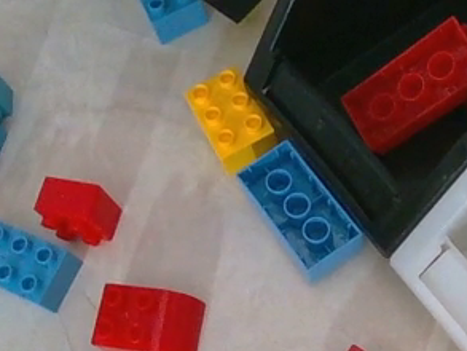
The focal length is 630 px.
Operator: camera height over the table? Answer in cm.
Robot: approx. 29.7cm
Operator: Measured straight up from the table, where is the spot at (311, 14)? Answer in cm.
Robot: approx. 5.2cm
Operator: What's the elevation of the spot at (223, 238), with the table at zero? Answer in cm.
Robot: approx. 0.0cm
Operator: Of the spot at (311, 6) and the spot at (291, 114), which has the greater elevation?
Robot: the spot at (311, 6)
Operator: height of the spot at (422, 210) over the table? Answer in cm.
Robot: approx. 5.0cm
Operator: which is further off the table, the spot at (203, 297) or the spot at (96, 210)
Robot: the spot at (96, 210)
